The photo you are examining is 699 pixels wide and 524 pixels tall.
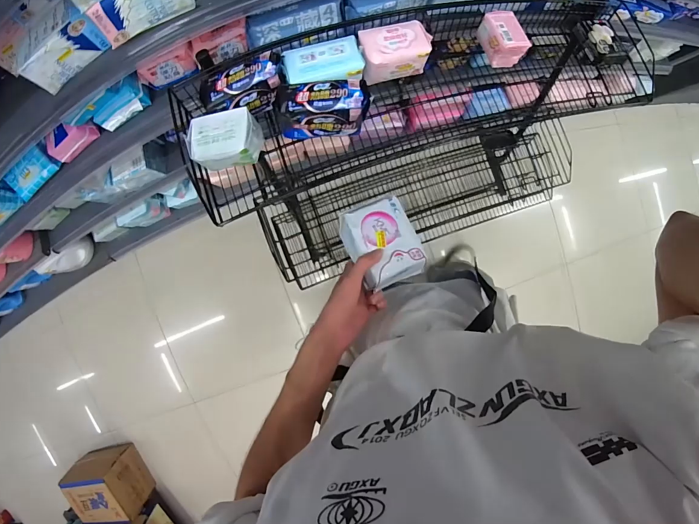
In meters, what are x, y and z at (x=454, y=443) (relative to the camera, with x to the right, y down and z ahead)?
(0.073, 0.129, 0.235)

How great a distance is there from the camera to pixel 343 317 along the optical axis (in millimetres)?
459

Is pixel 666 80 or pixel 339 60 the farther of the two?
pixel 666 80

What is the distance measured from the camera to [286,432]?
417 millimetres

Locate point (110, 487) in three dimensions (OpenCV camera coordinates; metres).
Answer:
(-1.179, 0.976, 1.228)

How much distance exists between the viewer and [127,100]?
20.49 inches

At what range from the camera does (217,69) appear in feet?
1.672

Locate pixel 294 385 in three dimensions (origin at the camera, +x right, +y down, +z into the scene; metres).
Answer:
(-0.071, 0.151, 0.440)

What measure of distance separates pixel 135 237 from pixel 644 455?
161.1cm

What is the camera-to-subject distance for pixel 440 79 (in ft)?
3.811

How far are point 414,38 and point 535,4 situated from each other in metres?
0.321

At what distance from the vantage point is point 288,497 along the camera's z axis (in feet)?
0.831

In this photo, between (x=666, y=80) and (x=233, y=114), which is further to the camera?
(x=666, y=80)

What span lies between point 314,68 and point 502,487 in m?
0.553

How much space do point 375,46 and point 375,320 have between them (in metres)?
0.422

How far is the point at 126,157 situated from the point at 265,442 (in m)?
0.773

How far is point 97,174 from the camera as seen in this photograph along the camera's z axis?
79.2cm

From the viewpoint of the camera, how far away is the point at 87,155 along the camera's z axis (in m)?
0.615

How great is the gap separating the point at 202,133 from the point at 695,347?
629mm

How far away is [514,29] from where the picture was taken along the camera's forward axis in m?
0.515
